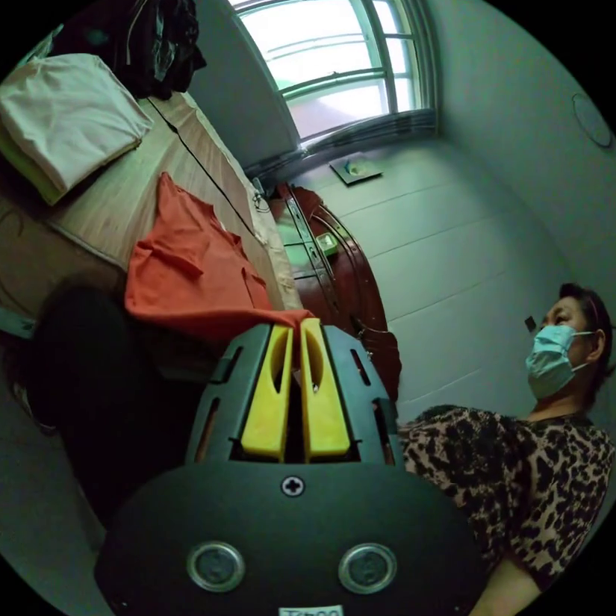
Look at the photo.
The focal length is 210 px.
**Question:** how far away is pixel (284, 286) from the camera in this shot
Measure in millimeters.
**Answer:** Pixel (284, 286) sits about 1699 mm away.

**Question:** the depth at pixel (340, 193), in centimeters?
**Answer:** 273.9 cm, roughly.

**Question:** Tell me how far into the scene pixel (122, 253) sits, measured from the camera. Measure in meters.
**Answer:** Approximately 0.306 m.

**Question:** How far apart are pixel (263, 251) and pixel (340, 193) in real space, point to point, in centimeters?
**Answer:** About 181.3 cm.

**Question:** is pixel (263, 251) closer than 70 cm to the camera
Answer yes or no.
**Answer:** No.

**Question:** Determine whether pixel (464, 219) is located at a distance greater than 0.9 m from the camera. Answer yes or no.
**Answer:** Yes.

